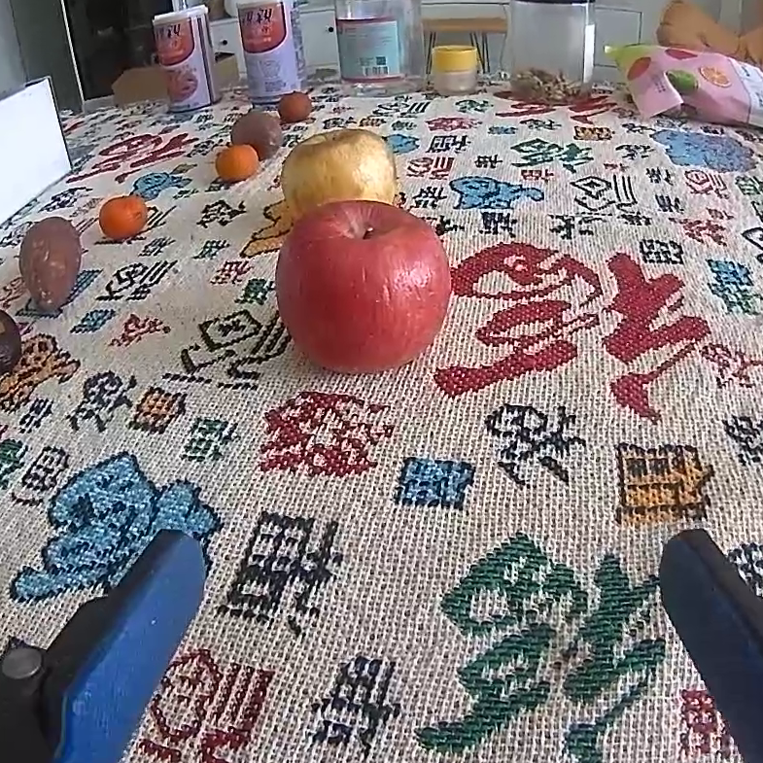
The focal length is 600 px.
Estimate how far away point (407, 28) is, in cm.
52.1
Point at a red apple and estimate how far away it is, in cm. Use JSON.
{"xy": [362, 282], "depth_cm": 19.6}
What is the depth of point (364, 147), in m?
0.29
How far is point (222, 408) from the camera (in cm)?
21.7
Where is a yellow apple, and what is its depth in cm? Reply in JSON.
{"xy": [346, 163], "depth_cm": 28.8}
